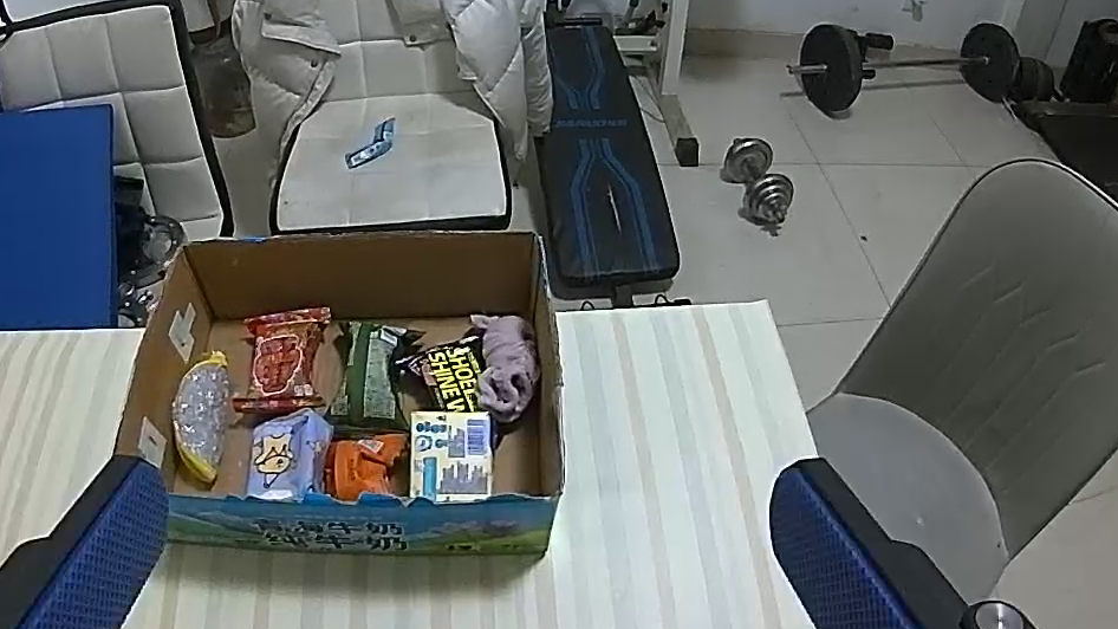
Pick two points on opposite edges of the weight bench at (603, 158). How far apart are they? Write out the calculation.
Real size ≈ 28.3 cm
Endpoints: (539, 166), (654, 153)
Apparent size = √((654 − 539)² + (166 − 153)²) = 116 px
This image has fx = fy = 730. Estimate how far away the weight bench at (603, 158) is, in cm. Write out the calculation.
Distance = focal length × real size / apparent size = 730 × 28.3 / 116 = 178.1 cm
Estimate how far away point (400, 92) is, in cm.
146.3
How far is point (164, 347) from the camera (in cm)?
59.2
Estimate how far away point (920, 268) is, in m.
0.823
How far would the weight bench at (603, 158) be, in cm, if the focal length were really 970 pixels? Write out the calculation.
Distance = focal length × real size / apparent size = 970 × 28.3 / 116 = 236.6 cm
